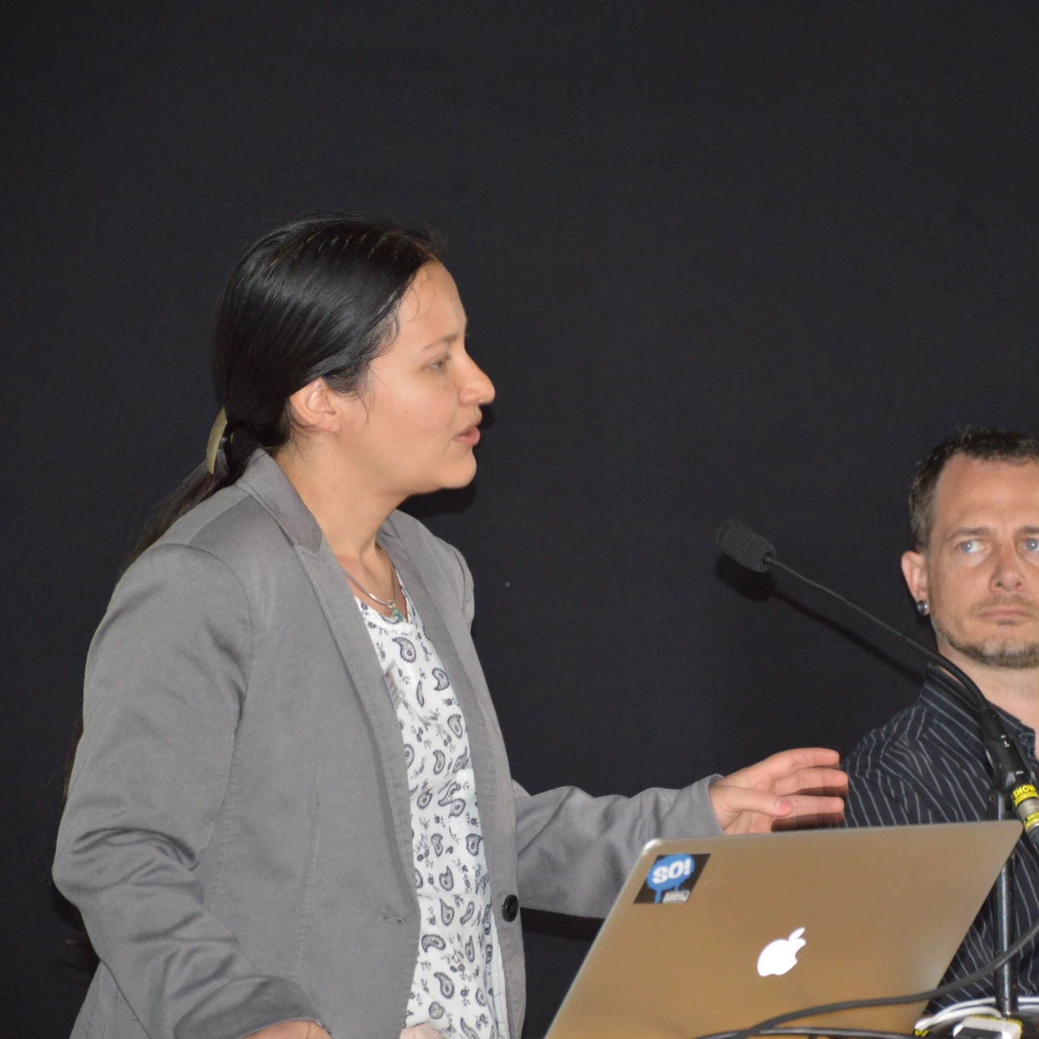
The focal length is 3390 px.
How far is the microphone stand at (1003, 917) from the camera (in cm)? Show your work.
Opposite edges: (1001, 791), (1005, 1018)
Physical size ≈ 17.4 cm
Size in pixels = √((1005 - 1001)² + (1018 - 791)²) = 227 px
Depth = focal length × physical size / size in pixels = 3390 × 17.4 / 227 = 259.9 cm
